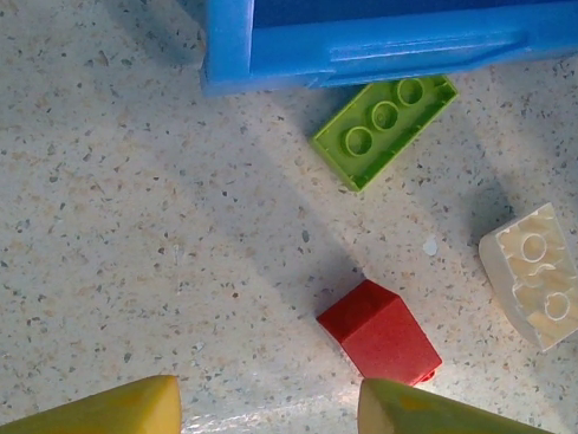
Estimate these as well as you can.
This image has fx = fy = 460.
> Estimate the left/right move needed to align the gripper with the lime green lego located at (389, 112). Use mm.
Right by 52 millimetres.
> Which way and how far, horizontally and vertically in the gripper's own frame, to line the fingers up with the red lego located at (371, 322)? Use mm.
Right by 42 millimetres, down by 45 millimetres.
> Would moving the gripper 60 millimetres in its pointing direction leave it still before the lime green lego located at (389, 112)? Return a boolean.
True
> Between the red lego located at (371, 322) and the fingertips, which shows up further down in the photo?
The fingertips.
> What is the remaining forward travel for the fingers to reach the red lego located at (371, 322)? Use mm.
85 millimetres.
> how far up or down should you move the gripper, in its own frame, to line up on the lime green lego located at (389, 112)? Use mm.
Up by 29 millimetres.
